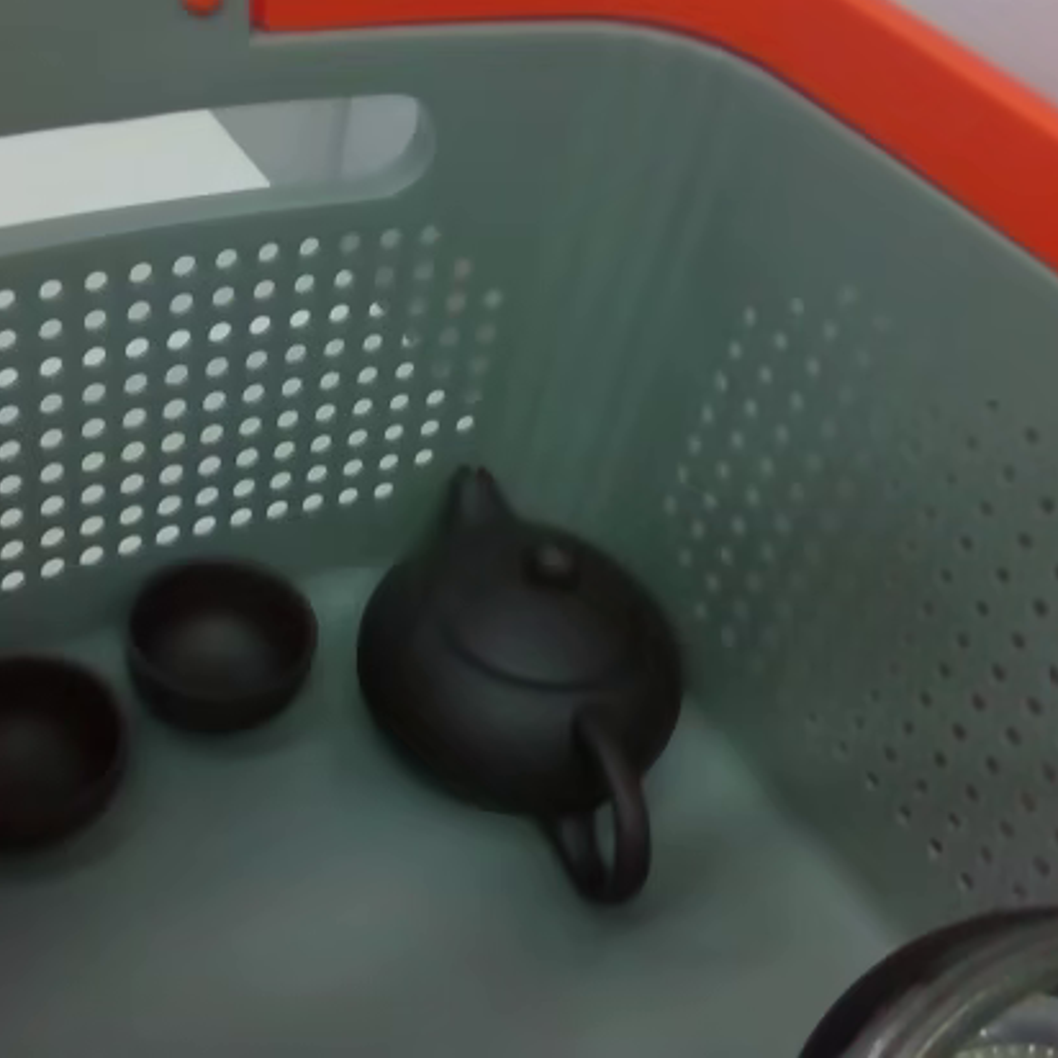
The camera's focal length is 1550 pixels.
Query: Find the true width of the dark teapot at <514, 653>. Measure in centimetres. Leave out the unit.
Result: 8.1
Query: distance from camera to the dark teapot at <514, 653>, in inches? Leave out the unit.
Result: 14.7
